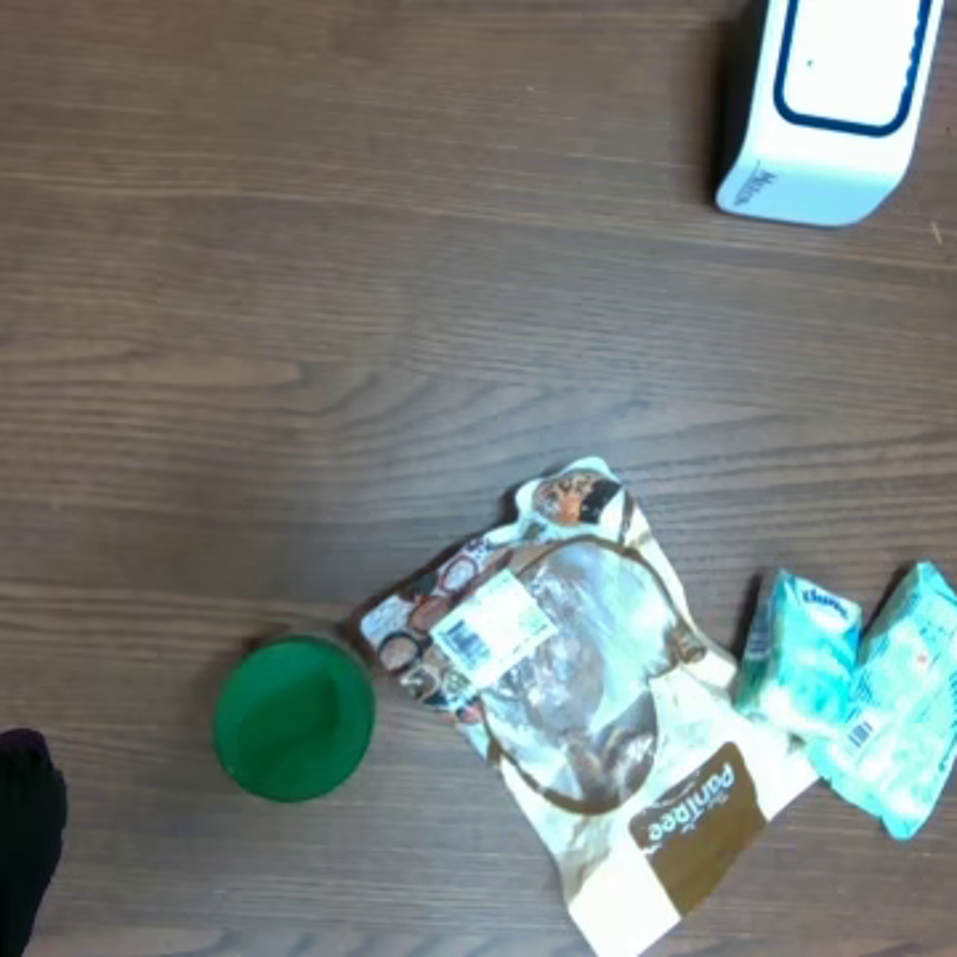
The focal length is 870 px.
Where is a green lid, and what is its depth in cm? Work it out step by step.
Location: (293, 713)
Edge pixels: (258, 792), (331, 645)
Span in pixels = sqrt((331 - 258)**2 + (792 - 645)**2) = 164 px
Actual span ~ 6.6 cm
Distance = focal length * actual span / span in pixels = 870 * 6.6 / 164 = 35.0 cm
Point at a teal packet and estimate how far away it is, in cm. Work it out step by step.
Location: (801, 641)
Edge pixels: (776, 725), (828, 594)
Span in pixels = sqrt((828 - 776)**2 + (725 - 594)**2) = 141 px
Actual span ~ 7.2 cm
Distance = focal length * actual span / span in pixels = 870 * 7.2 / 141 = 44.4 cm
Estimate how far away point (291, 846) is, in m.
0.43
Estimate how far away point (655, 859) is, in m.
0.42
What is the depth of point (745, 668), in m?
0.45
